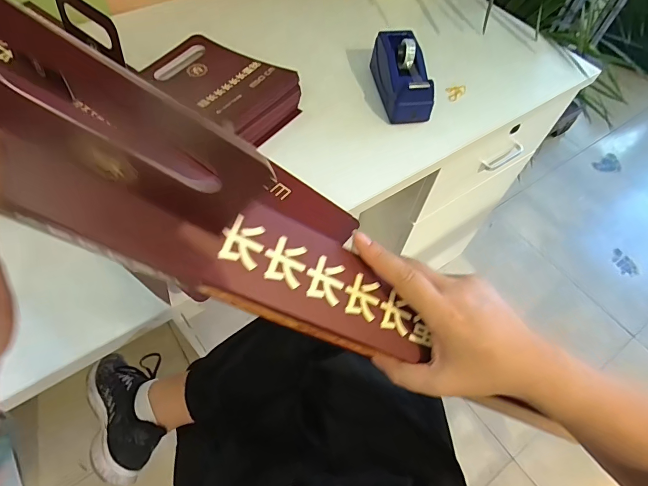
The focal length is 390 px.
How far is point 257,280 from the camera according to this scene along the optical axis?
0.246m

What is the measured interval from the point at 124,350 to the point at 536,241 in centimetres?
145.4

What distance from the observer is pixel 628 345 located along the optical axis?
1.261 meters

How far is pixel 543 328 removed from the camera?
134.3 centimetres

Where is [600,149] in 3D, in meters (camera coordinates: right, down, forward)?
(1.205, -0.408, 1.712)

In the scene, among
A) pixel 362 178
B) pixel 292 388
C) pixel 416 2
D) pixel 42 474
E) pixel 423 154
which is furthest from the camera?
pixel 42 474

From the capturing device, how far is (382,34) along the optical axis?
0.611 meters

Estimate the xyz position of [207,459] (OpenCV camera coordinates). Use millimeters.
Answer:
(-157, 291, 518)

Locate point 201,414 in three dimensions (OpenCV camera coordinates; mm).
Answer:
(-174, 243, 544)

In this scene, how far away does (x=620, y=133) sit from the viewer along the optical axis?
1.724 meters

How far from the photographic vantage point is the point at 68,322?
420 millimetres

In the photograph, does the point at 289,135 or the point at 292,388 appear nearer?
the point at 292,388

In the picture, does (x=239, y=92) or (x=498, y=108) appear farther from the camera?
(x=498, y=108)

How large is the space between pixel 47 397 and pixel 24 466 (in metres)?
0.167

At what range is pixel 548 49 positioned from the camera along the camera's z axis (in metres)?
0.728

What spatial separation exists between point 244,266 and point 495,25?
764 millimetres

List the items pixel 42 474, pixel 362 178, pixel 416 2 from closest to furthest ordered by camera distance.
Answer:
pixel 362 178, pixel 416 2, pixel 42 474

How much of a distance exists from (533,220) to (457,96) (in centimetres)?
103.5

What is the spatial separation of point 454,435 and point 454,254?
540 millimetres

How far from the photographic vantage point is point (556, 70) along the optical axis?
70.1cm

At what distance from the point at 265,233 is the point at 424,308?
12.3cm

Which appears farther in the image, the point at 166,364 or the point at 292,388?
the point at 166,364

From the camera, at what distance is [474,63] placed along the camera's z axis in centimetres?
68.4
